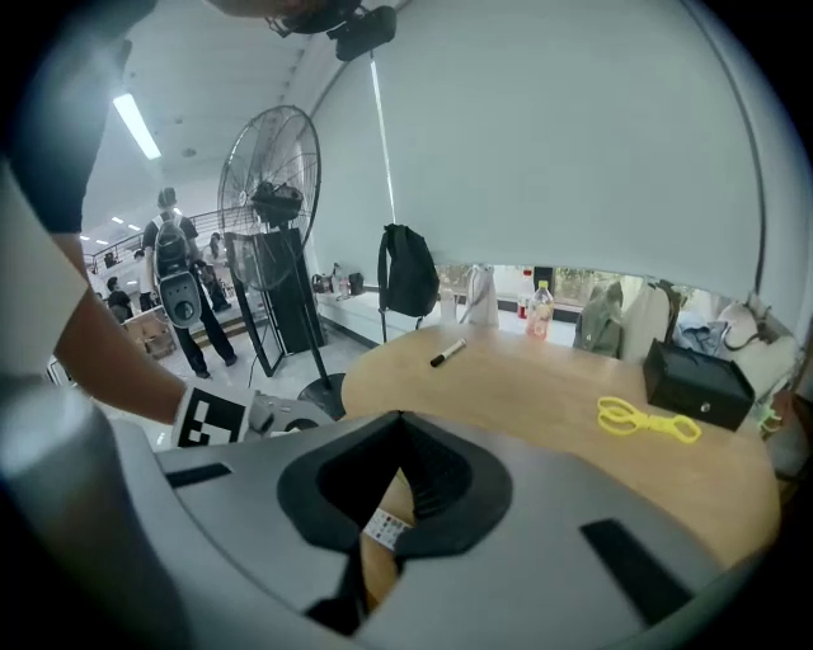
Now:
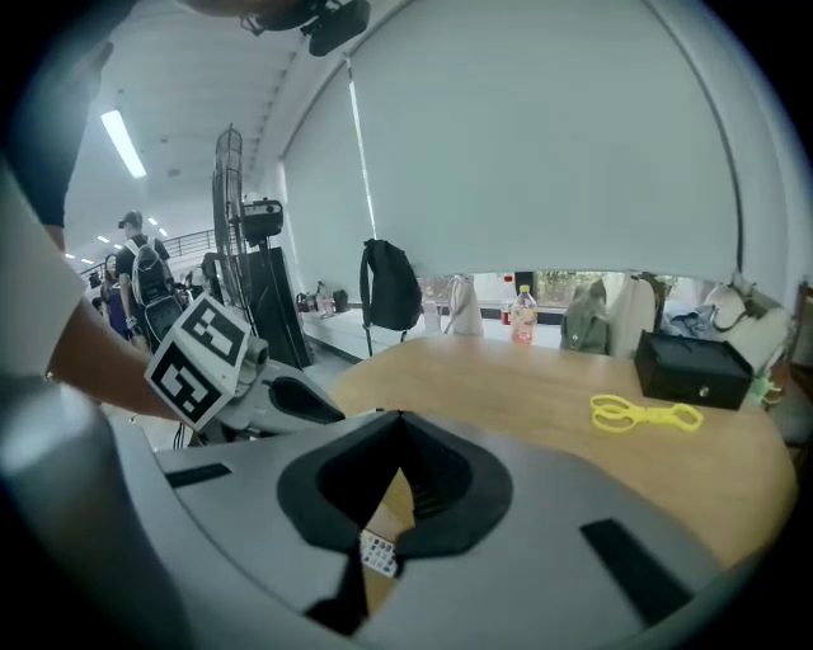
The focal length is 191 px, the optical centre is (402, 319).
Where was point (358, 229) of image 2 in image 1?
[379, 213]
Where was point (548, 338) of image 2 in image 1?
[562, 335]
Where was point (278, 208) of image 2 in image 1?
[299, 191]
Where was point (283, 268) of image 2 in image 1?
[301, 249]
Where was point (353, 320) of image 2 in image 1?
[369, 303]
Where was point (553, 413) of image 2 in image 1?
[560, 409]
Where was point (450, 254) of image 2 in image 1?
[470, 244]
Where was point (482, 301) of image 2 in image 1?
[499, 293]
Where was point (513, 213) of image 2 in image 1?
[537, 207]
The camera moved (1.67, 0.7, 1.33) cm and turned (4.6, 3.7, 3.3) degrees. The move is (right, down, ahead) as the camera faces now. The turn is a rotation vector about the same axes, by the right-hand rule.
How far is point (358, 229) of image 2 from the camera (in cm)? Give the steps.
Same point in image 1: (379, 213)
Lens distortion: too large to triangulate
Depth by eye ≈ 129.5 cm
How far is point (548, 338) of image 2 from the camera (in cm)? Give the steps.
Same point in image 1: (562, 335)
Lens distortion: too large to triangulate
Depth by eye ≈ 61.8 cm
